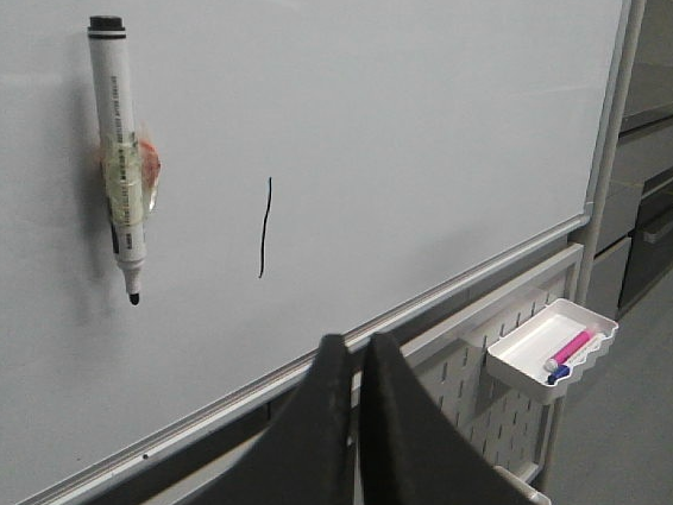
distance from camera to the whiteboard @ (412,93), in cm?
43.2 cm

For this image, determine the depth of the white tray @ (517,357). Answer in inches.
26.9 in

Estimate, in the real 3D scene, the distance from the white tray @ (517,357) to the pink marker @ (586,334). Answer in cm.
11.5 cm

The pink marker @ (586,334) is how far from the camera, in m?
0.737 m

